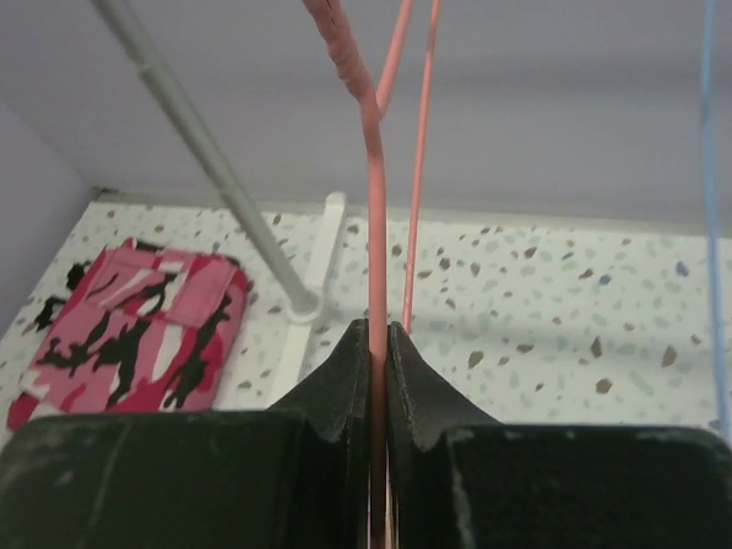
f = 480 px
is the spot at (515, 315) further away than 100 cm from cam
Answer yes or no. No
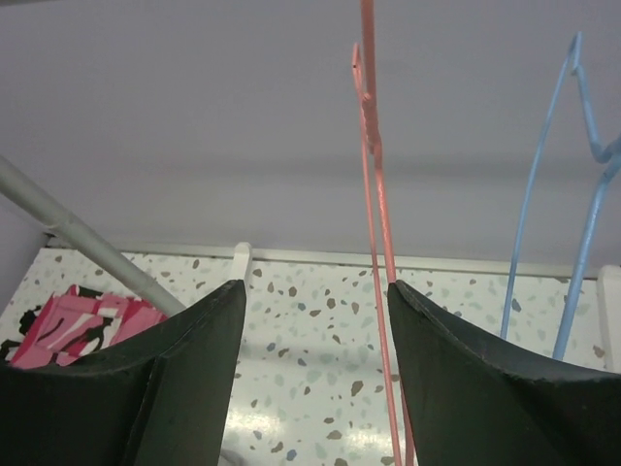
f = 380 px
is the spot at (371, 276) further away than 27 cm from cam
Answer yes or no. Yes
